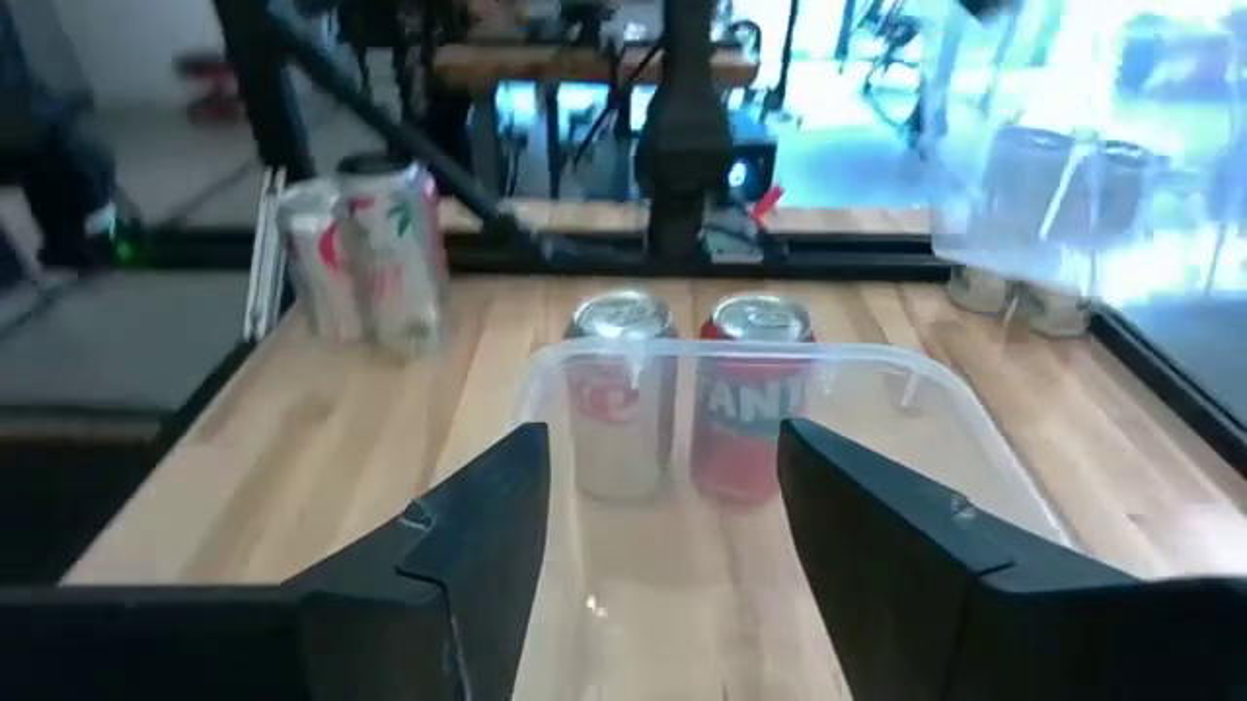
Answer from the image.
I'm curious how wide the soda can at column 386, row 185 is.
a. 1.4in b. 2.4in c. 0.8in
b
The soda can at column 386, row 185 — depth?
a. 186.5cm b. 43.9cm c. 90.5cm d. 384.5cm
b
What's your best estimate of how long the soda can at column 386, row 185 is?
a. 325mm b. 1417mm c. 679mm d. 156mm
d
